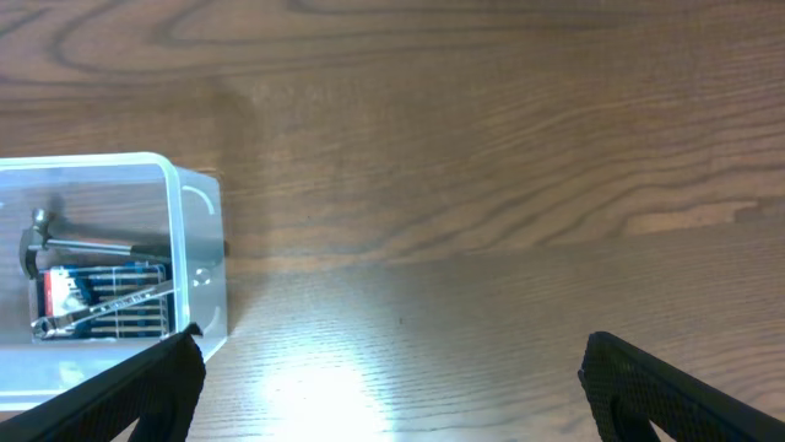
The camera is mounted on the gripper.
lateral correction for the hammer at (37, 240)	left
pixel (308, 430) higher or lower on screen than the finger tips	lower
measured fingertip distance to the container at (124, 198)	39.8 cm
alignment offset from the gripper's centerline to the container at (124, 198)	left by 26.3 cm and down by 7.2 cm
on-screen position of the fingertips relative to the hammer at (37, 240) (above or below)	below
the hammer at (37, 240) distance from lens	38.4 cm
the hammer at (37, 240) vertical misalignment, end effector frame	down by 10.6 cm
